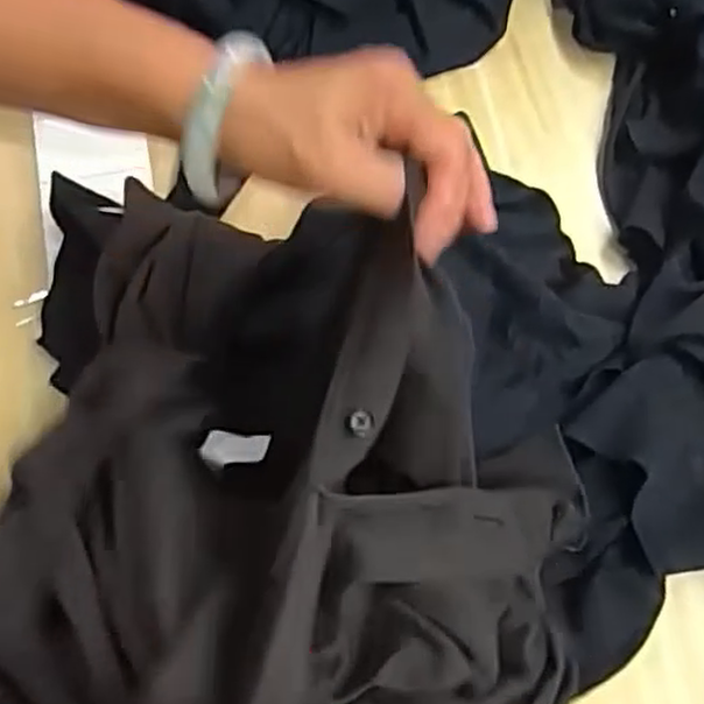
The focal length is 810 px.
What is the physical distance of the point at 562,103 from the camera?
548 mm

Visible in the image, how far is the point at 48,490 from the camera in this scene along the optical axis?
451 millimetres

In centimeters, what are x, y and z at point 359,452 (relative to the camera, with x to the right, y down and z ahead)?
(0.3, 4.3, 34.9)

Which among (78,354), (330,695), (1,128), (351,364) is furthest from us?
(1,128)

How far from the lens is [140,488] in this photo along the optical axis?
0.42m

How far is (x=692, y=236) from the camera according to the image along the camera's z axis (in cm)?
49.2

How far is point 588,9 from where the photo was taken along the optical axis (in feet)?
1.76

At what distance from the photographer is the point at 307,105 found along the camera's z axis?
0.33m

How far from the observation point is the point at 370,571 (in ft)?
1.19

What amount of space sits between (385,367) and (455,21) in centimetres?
33.3

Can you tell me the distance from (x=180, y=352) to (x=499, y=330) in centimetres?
18.5

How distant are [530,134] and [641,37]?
98 millimetres

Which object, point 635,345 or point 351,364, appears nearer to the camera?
point 351,364

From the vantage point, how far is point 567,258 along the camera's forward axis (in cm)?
52.1

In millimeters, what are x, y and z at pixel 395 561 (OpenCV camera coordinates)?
(20, 93, 366)

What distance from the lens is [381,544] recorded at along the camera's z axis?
14.28 inches

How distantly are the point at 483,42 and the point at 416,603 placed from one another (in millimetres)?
389

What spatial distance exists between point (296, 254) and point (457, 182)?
157 mm

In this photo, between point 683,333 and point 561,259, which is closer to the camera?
point 683,333

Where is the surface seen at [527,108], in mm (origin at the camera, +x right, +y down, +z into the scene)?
(121, -168, 555)

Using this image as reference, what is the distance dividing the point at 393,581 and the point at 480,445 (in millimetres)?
120

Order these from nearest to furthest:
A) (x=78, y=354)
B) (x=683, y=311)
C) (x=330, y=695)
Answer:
(x=330, y=695) < (x=683, y=311) < (x=78, y=354)

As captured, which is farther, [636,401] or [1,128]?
[1,128]
